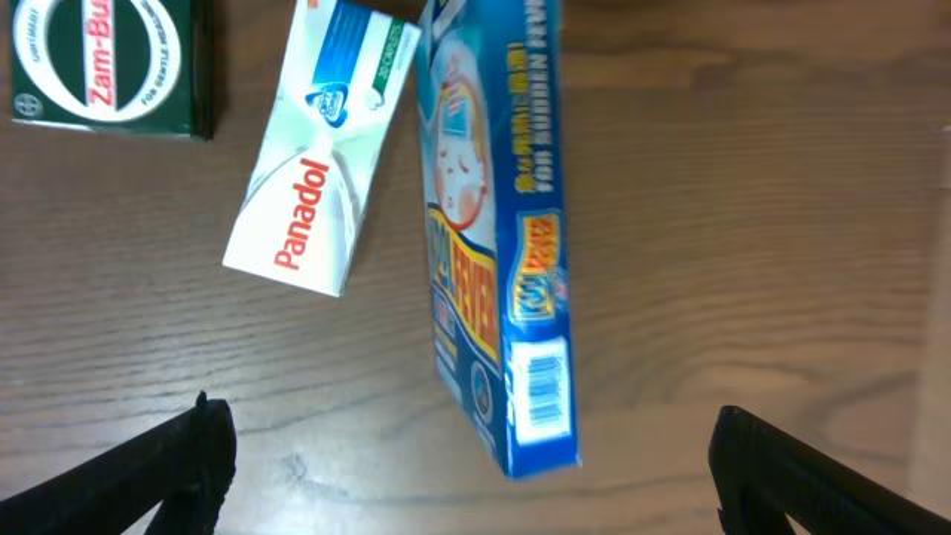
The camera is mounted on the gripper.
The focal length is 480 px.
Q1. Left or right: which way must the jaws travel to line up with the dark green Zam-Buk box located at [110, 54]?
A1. Left

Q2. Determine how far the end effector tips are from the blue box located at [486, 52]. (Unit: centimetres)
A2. 10.6 centimetres

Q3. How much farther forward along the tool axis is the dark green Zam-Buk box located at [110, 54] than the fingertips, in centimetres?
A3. 13.0 centimetres

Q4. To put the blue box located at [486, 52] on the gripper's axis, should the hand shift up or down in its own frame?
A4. Up

